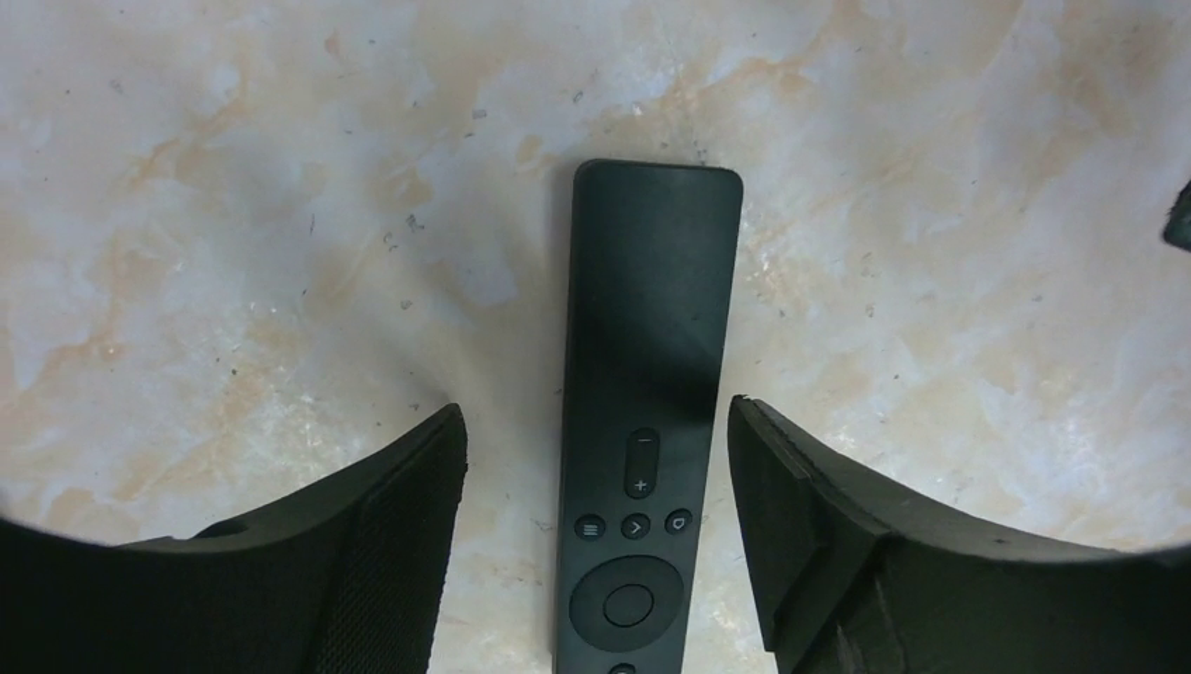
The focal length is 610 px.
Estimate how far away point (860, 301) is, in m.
0.166
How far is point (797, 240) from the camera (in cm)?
15.7
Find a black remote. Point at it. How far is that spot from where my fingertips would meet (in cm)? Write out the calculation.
Where the fingertips would meet: pixel (605, 416), depth: about 14.9 cm
Black remote: pixel (655, 216), depth: about 13.5 cm
Forward = object depth - fingertip depth = 13.5 - 14.9 = -1.4 cm
Right of the fingertips: about 1.1 cm
Down from the fingertips: about -4.6 cm
Distance = sqrt(forward^2 + right^2 + down^2) = sqrt((-1.4)^2 + 1.1^2 + (-4.6)^2) = 4.9 cm
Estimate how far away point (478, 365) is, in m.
0.151
